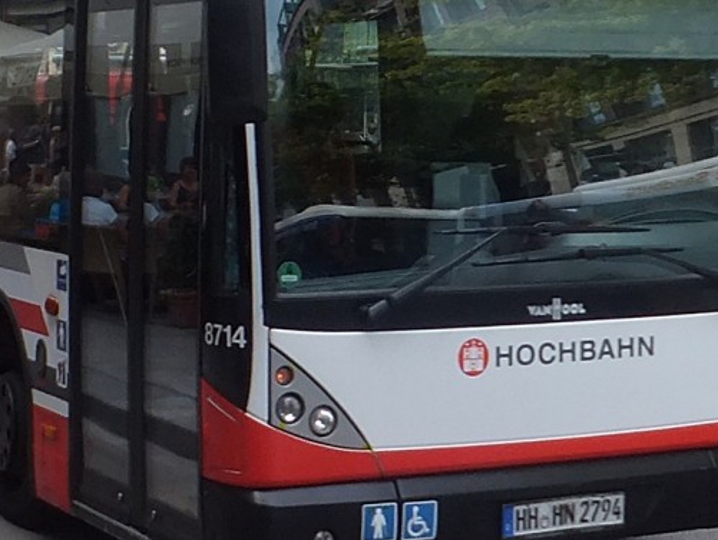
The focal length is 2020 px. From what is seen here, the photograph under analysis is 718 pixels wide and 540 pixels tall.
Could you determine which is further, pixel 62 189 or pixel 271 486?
pixel 62 189

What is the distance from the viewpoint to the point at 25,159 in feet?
27.4

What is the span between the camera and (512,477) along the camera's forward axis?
272 inches

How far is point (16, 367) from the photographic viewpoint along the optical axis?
8.56 metres

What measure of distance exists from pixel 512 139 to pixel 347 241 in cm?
68

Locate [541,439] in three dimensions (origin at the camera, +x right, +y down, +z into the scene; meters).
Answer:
(0.61, 0.57, 6.97)

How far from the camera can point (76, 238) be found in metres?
7.77

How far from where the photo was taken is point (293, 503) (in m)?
6.54

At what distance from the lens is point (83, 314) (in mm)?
7718

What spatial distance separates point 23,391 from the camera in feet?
27.6

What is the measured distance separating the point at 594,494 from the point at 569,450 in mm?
173

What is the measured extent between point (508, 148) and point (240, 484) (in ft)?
4.68

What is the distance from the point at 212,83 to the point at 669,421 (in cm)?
212

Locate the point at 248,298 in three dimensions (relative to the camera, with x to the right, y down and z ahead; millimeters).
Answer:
(-354, 92, 6506)

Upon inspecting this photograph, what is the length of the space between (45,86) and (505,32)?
2.24 meters

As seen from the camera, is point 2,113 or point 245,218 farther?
point 2,113

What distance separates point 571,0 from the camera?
22.9 feet

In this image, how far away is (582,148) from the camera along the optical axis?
6.92 metres

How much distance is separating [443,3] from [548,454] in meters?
1.57

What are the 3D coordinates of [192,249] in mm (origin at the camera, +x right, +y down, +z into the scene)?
(-558, -66, 6803)

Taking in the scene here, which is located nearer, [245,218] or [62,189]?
[245,218]
